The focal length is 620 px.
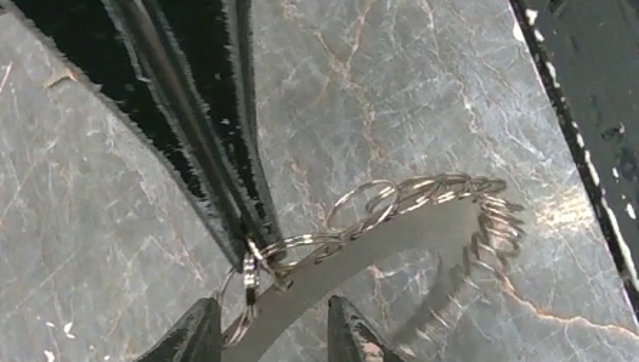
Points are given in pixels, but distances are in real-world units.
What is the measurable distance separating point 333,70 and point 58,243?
0.757ft

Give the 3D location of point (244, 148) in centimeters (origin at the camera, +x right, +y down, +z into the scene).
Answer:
(-1.6, -0.7, 13.1)

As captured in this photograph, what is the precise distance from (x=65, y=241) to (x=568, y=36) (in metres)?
0.34

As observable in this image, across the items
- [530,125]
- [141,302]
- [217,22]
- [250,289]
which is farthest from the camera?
[141,302]

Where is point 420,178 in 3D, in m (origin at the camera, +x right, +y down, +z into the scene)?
(0.053, -0.001, 0.338)

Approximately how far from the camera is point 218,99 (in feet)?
0.41

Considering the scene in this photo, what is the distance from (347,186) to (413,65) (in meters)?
0.08

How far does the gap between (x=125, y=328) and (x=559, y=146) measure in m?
0.28

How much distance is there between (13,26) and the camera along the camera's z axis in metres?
0.53

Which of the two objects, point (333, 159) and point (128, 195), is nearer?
point (333, 159)

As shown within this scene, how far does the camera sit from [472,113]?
33.7 centimetres

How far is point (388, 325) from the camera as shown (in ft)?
1.05

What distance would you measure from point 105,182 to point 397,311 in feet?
0.76

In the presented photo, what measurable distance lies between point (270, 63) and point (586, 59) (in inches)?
7.19

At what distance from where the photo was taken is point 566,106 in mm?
318

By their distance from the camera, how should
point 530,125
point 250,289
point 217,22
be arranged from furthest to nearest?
point 530,125
point 250,289
point 217,22

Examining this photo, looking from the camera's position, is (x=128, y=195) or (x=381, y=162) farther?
(x=128, y=195)

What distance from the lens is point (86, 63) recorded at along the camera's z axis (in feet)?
0.37

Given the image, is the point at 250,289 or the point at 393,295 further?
the point at 393,295

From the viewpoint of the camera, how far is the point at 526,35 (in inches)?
13.30

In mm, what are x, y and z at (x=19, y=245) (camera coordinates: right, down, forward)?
(-226, 48, 448)

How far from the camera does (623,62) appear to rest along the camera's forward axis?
313mm

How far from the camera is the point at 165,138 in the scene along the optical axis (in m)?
0.12
